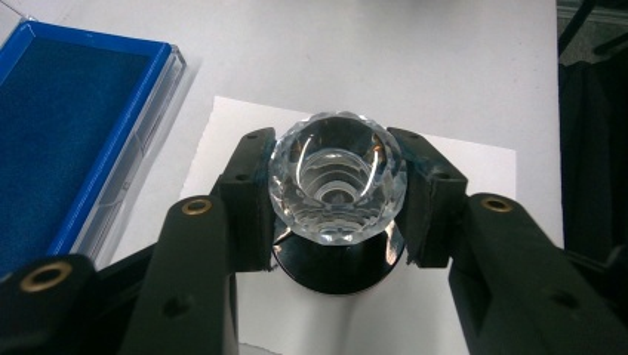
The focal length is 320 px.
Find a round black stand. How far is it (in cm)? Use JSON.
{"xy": [333, 269], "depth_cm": 10.9}
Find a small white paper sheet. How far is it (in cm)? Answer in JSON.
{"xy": [397, 318], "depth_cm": 12.2}
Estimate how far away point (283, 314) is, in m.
0.12
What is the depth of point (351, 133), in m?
0.10
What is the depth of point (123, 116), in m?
0.14
